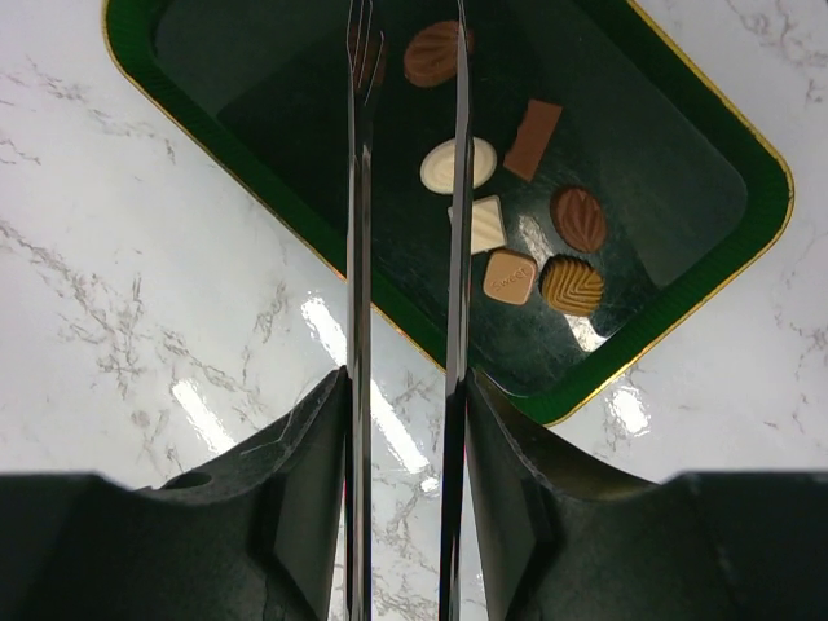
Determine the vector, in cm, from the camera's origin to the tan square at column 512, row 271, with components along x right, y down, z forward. (5.2, -2.1, 26.0)
